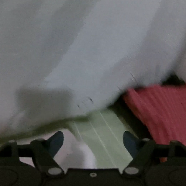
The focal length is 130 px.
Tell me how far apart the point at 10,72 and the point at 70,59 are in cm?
8.2

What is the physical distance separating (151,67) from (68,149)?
0.875 ft

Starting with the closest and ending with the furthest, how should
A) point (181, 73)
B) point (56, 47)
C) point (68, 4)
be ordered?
point (68, 4) < point (56, 47) < point (181, 73)

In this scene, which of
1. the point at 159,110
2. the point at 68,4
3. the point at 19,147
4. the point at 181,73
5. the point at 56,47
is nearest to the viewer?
the point at 19,147

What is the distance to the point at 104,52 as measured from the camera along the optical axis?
0.197 meters

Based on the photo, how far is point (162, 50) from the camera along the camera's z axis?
0.273 meters

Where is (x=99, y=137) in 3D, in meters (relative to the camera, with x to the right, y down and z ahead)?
(0.014, 0.097, 0.279)

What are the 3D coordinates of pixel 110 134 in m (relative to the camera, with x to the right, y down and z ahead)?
(0.039, 0.094, 0.287)

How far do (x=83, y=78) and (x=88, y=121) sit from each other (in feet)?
0.465

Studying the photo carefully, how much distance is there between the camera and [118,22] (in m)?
0.171

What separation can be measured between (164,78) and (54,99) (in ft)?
1.098

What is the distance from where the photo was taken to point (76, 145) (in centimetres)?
25.6

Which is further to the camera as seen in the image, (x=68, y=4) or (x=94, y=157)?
(x=94, y=157)

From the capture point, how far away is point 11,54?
12.6 centimetres

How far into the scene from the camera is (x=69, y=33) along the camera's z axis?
5.93 inches

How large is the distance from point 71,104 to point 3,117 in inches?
4.98

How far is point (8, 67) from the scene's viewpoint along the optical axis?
0.439ft

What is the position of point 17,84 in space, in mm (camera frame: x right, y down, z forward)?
(-102, -13, 156)

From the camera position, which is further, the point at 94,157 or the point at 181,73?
the point at 181,73

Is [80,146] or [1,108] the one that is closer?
[1,108]

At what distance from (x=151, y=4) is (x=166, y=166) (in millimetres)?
230

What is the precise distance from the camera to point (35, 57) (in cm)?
14.7

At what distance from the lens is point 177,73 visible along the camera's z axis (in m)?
0.383
